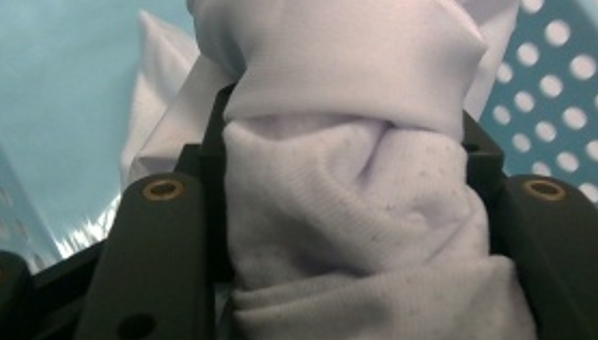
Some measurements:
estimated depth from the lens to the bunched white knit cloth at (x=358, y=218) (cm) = 6.7
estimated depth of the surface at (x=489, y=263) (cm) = 6.7
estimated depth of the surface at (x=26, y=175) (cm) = 19.5
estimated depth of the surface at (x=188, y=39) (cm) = 21.6
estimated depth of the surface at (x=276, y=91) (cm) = 7.7
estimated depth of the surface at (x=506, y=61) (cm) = 19.0
